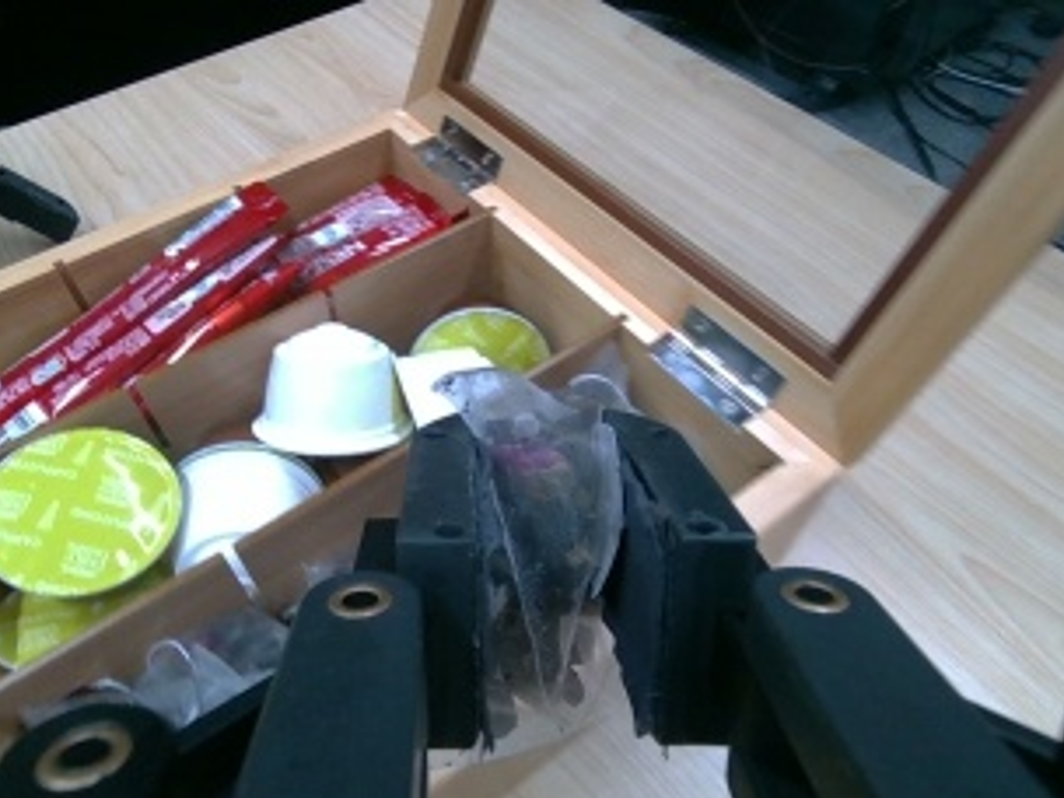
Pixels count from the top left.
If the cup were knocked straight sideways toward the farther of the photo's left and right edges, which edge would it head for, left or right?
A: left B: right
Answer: B
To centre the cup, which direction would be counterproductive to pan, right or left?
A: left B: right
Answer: B
